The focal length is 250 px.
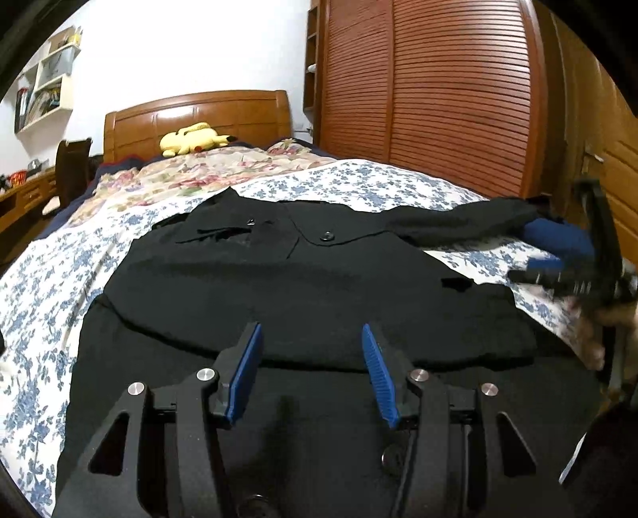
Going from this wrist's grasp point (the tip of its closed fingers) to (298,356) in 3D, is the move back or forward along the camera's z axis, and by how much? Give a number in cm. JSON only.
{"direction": "forward", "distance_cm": 5.2}

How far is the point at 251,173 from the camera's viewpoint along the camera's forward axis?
0.928 meters

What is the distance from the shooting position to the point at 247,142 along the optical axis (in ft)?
5.228

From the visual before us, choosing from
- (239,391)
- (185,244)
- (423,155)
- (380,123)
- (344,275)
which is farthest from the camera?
(380,123)

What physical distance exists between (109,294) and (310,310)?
0.241 m

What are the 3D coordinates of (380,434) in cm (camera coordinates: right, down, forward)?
(4.1, 10.0, 12.1)

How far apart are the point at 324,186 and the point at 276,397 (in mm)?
598

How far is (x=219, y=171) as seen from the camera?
3.345ft

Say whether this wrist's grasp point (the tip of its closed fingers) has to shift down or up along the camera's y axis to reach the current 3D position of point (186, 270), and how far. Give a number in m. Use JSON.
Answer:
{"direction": "up", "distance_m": 0.033}

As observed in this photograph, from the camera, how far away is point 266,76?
1.507 metres

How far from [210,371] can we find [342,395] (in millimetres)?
104

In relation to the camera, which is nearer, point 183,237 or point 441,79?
point 183,237

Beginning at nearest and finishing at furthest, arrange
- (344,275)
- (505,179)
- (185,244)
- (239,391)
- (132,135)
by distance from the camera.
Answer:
(239,391), (344,275), (185,244), (505,179), (132,135)

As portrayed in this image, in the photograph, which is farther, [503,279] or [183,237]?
[183,237]

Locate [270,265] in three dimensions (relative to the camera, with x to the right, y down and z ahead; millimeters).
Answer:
(-55, -5, 312)

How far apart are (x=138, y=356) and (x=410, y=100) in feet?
3.896

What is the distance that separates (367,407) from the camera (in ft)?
0.459

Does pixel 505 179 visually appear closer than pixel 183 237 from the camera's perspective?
No

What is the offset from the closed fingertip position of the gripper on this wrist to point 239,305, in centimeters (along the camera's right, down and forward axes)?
(-7.5, 0.2, 11.2)

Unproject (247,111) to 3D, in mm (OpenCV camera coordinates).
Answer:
(-492, -1188, 1530)

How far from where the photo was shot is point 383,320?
0.711ft

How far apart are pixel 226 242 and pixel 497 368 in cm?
37.8

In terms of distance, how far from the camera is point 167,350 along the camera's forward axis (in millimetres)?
178

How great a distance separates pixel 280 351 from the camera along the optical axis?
0.187m

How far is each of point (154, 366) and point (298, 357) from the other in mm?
121

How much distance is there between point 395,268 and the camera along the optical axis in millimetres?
297

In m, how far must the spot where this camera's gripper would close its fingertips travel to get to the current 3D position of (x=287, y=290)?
0.140
